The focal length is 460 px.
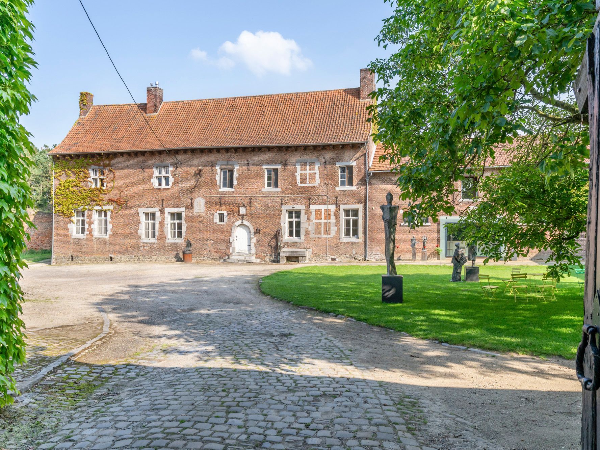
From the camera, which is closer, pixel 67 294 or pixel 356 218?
pixel 67 294

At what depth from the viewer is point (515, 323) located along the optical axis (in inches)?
349

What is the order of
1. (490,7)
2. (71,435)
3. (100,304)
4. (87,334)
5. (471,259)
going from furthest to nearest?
1. (471,259)
2. (100,304)
3. (87,334)
4. (490,7)
5. (71,435)

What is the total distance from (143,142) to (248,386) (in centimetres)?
2603

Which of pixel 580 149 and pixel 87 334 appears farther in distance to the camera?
pixel 87 334

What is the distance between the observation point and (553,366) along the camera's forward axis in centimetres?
620

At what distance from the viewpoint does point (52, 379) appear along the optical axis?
18.3 feet

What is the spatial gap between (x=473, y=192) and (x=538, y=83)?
394 centimetres

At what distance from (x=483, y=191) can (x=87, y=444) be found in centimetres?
1007

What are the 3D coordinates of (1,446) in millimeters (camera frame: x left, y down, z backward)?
(2481, 1840, -3762)

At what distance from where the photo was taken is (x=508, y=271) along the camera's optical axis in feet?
67.0

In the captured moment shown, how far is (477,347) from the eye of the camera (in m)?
7.18

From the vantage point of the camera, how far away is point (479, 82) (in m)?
5.06

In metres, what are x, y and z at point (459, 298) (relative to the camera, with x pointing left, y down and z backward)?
(-4.15, 1.92, -12.01)

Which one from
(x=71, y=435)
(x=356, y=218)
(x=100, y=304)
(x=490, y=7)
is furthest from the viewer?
(x=356, y=218)

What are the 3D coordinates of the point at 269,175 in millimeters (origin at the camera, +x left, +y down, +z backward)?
(1838, -2945, -27299)

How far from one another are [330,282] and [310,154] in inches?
484

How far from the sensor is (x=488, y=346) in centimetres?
714

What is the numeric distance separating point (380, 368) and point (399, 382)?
57cm

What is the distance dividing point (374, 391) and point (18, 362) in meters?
3.73

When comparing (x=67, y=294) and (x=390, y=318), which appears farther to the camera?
(x=67, y=294)

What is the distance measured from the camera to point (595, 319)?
64.3 inches

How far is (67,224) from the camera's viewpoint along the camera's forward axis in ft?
96.2
